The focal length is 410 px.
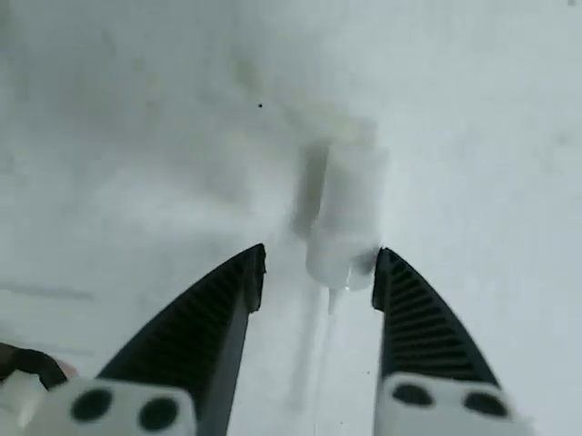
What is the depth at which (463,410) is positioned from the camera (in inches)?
2.86

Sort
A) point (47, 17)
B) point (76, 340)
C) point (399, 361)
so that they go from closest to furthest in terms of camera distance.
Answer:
point (399, 361), point (47, 17), point (76, 340)

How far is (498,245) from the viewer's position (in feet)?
0.488

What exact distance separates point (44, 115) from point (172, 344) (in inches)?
3.62

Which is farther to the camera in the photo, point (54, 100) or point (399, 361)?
point (54, 100)

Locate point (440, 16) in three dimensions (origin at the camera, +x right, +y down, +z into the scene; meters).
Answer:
(0.040, -0.057, 0.116)

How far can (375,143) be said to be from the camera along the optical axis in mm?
133

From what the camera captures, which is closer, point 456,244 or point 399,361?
point 399,361

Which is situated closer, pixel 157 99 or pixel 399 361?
pixel 399 361

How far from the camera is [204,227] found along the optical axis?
0.490 feet

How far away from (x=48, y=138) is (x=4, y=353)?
10.4cm

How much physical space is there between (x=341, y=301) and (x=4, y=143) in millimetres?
132

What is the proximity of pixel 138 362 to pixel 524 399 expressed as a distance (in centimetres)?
17.3

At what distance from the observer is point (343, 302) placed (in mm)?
164

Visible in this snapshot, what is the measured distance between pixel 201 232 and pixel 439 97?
93 millimetres

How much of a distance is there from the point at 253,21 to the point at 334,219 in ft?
0.213

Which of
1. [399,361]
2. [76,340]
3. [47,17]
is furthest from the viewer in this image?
[76,340]

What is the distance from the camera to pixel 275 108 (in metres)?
0.129

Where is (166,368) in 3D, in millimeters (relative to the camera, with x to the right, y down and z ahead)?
(-28, 31, 85)

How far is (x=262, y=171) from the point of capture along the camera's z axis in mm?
138

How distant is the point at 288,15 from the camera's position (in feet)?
0.386

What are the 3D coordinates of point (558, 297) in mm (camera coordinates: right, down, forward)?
(99, 30, 158)

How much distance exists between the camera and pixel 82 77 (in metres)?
0.127
